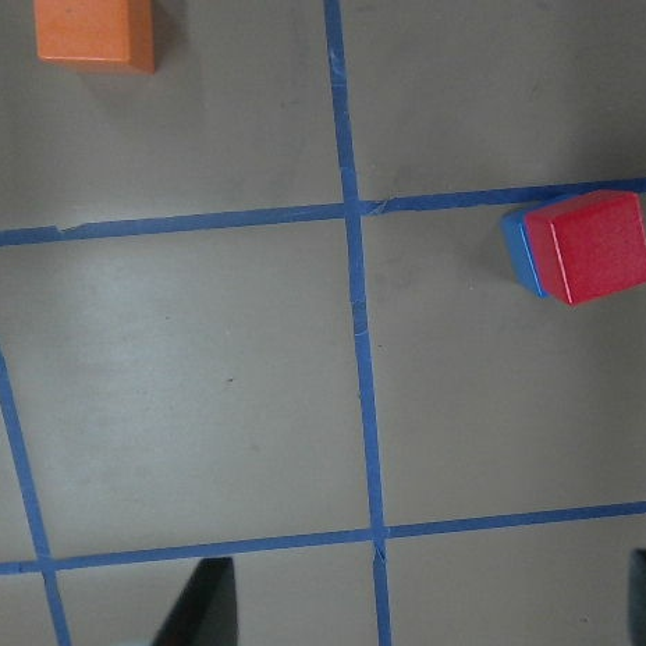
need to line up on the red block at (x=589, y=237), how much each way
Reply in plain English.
9.8 cm right and 8.8 cm up in the gripper's frame.

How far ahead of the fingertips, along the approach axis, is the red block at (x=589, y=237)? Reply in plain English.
19.2 cm from the fingertips.

